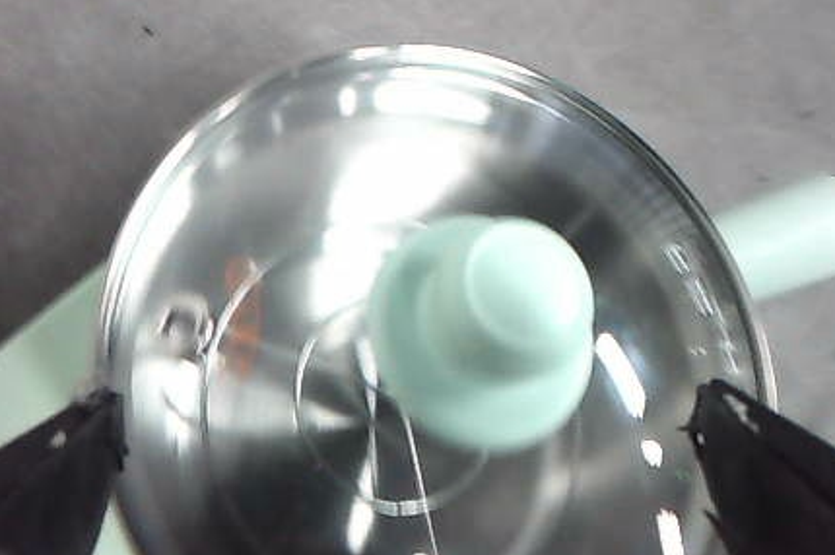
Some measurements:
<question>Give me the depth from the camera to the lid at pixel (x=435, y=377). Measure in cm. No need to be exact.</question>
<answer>approx. 18 centimetres</answer>
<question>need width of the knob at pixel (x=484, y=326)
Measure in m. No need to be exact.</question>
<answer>approx. 0.04 metres</answer>
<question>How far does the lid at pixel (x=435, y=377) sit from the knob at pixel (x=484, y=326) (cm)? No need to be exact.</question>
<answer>approx. 2 centimetres</answer>
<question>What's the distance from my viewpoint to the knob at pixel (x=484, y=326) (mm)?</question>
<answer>approx. 162 millimetres</answer>
